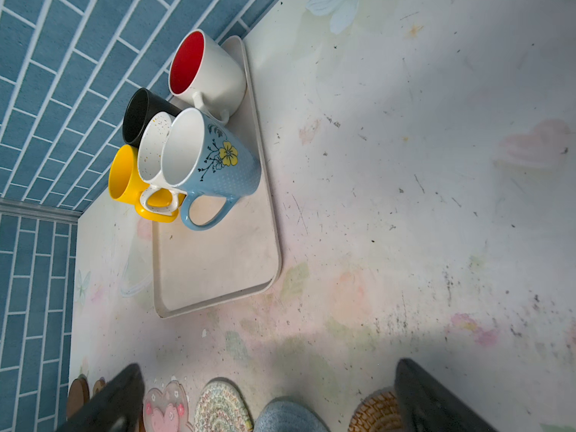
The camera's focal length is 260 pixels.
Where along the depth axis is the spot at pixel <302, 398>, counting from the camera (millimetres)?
258 mm
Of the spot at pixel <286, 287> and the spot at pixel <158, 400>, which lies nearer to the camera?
the spot at pixel <286, 287>
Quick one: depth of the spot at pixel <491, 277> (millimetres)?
200 mm
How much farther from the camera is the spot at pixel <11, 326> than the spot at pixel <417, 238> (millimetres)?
361 mm
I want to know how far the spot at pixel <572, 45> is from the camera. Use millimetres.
204 mm
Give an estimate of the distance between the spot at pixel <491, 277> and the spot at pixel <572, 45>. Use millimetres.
163 mm
